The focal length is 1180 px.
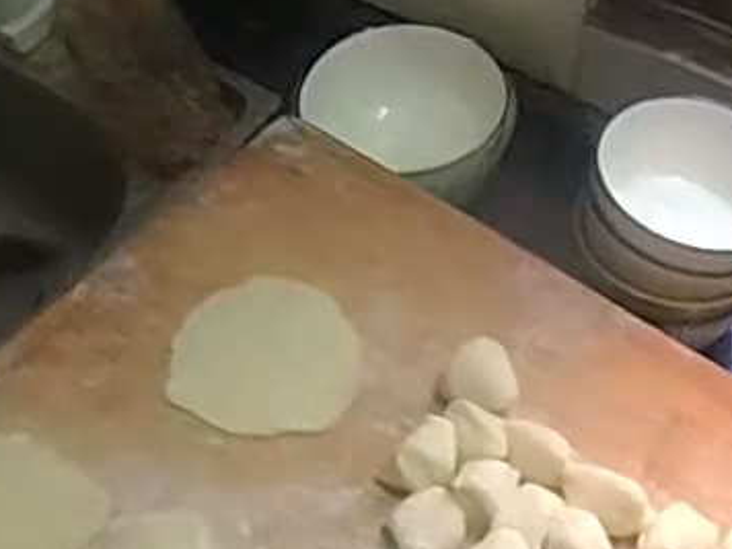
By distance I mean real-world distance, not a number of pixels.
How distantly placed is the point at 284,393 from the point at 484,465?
0.366ft

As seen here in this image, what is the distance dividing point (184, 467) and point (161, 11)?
0.40m

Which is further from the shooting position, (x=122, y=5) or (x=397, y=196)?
(x=122, y=5)

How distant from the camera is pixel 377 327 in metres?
0.61

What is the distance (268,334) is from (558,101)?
0.24 m

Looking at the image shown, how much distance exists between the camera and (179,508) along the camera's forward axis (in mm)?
546

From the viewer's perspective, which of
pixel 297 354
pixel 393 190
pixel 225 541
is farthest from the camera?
pixel 393 190

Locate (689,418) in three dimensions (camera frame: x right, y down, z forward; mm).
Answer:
(155, 69, 560)

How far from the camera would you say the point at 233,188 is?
66.6cm

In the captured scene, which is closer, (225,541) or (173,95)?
(225,541)

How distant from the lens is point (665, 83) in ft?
2.37

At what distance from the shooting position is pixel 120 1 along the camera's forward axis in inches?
32.92

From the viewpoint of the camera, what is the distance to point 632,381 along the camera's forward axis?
576 millimetres

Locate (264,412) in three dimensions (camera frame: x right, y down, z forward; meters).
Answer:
(-0.049, 0.067, 0.578)

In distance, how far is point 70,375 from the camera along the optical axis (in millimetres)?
595

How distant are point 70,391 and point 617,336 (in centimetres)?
27.3

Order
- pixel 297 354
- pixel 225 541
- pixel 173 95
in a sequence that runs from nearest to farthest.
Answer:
pixel 225 541
pixel 297 354
pixel 173 95

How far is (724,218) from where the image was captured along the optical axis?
0.64 m

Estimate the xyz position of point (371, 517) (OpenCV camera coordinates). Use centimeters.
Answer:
(0.3, 10.9, 53.5)

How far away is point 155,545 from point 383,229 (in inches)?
8.28

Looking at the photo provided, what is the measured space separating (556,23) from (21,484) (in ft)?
1.39

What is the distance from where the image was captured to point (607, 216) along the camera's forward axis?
0.64 metres
